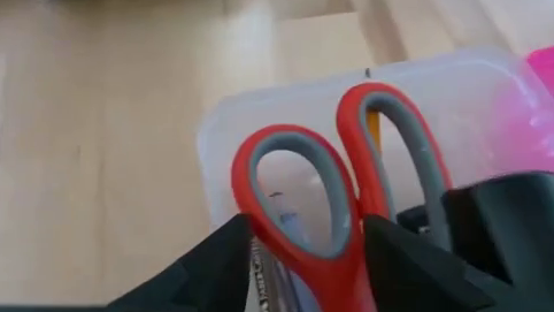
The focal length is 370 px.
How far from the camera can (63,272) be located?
0.143m

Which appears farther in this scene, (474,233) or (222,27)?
(222,27)

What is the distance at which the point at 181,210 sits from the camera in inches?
6.25

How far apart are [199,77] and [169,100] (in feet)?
0.064

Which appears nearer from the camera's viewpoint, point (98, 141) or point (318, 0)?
point (98, 141)

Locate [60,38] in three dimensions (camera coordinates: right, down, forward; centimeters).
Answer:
(-11.6, -6.3, 20.1)

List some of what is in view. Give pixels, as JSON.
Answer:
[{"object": "red-handled scissors", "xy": [325, 271]}, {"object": "orange pencil", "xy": [371, 129]}, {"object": "pen", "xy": [271, 283]}, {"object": "clear box", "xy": [458, 94]}]

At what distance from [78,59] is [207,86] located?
2.78 inches

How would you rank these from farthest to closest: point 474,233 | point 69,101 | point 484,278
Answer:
point 69,101
point 474,233
point 484,278

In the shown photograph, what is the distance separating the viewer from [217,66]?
0.194 metres

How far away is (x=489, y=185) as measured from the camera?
0.103 meters

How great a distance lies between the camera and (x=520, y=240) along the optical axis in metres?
0.096

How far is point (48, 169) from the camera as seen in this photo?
16.4 centimetres

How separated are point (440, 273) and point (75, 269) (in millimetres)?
135

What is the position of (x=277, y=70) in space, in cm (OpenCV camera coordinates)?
(0.0, -4.3, 19.3)

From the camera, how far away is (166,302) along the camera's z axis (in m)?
0.060

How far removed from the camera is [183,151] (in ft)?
0.565

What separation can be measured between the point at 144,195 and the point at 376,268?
10.7 cm
